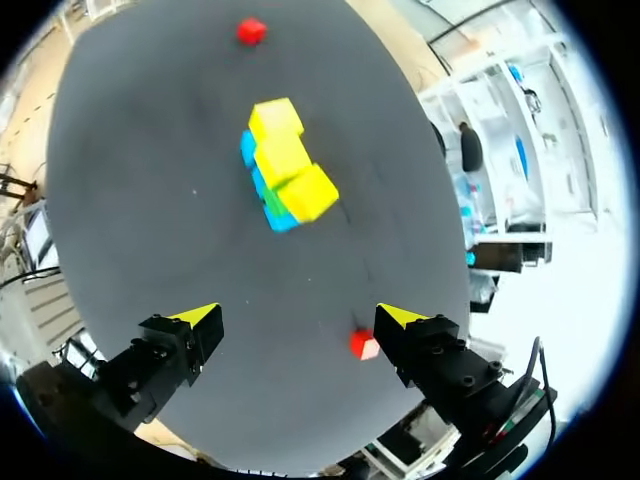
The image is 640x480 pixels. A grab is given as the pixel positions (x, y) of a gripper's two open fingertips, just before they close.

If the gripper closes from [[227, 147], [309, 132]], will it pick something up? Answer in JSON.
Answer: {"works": true}

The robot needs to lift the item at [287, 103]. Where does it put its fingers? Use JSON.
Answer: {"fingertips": [[236, 177], [308, 136]]}

